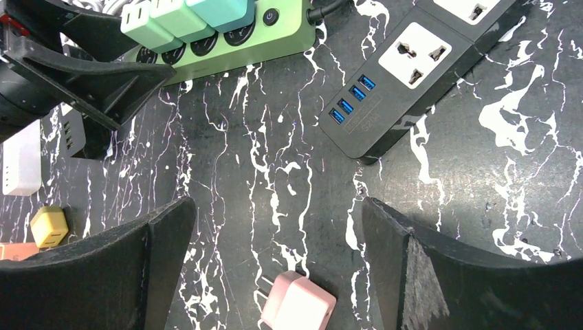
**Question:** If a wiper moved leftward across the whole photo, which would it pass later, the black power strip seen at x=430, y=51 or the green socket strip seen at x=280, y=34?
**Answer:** the green socket strip

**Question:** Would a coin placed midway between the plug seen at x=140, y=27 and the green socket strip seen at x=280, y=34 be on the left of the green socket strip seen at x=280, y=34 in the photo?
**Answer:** yes

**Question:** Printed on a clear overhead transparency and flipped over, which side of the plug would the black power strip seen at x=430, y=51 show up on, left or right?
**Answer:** left

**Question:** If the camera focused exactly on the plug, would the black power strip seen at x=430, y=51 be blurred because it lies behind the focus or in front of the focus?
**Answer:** in front of the focus

